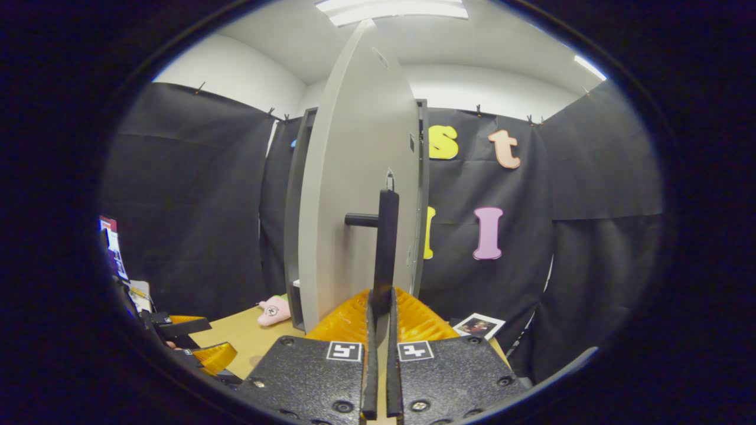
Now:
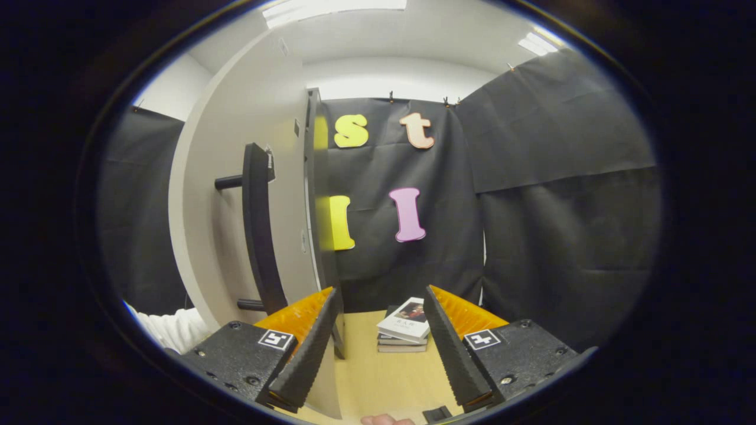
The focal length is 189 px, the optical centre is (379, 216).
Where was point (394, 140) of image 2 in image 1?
[483, 156]
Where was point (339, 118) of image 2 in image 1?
[430, 127]
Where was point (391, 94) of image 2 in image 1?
[478, 108]
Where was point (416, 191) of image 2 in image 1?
[499, 211]
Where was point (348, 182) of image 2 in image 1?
[436, 194]
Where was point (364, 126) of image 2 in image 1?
[454, 139]
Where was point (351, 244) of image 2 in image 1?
[429, 255]
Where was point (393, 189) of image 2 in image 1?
[479, 206]
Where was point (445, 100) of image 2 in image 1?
[529, 119]
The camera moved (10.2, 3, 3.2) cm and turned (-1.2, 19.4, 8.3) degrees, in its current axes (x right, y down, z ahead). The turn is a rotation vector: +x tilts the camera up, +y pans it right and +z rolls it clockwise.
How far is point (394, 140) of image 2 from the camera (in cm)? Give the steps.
In image 1: (483, 156)
Lens distortion: too large to triangulate
Estimated depth ≈ 94.3 cm
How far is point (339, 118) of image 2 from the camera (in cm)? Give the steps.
In image 1: (430, 127)
Lens distortion: too large to triangulate
Estimated depth ≈ 93.6 cm
